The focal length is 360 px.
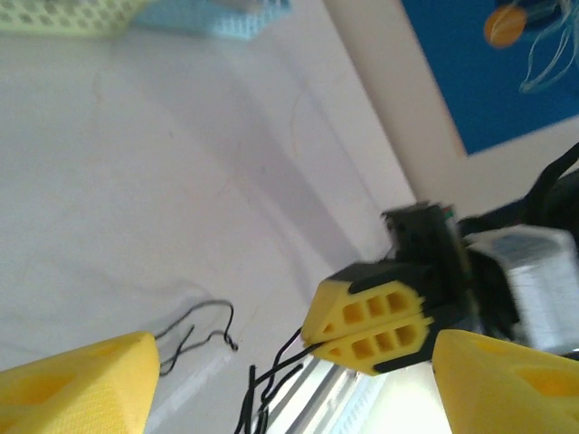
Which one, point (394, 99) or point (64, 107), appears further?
point (394, 99)

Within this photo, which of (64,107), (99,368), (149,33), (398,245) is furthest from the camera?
(149,33)

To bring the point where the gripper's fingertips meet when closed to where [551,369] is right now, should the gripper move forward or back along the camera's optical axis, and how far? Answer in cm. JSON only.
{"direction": "back", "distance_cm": 2.3}

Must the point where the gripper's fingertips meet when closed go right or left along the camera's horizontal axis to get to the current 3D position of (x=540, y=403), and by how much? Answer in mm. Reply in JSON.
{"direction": "right", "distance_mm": 40}

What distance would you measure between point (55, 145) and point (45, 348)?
6.38 inches

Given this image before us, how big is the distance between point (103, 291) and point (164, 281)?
5.3 centimetres

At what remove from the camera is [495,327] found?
184 millimetres

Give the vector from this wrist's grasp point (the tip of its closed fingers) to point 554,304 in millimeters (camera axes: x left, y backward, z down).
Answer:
(-94, -34, -3)

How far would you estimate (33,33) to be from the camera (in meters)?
0.30

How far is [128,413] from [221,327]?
0.946 feet

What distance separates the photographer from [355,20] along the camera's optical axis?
28.75 inches

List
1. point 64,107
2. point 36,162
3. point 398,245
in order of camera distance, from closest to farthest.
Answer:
point 398,245
point 36,162
point 64,107

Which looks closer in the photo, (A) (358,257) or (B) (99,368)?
(B) (99,368)

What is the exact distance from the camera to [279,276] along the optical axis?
17.02 inches

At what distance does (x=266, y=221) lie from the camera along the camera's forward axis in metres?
0.44

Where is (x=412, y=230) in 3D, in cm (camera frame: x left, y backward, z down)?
(-7.1, -20.5, 0.8)

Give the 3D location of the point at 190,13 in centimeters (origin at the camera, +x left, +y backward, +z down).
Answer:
(11.0, -38.9, -22.4)

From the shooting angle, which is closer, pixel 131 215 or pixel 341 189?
pixel 131 215

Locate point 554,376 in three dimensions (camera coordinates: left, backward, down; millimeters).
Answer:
(-53, -71, 32)

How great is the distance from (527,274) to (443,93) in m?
0.65

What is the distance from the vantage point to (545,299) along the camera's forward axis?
0.13m

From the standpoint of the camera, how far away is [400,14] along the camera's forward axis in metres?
0.68

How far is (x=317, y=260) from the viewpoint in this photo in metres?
0.49

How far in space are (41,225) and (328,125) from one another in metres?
0.45

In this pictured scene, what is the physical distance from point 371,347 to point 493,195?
645 mm

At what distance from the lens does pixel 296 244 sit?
46.9 centimetres

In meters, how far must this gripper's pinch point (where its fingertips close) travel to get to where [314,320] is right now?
0.10
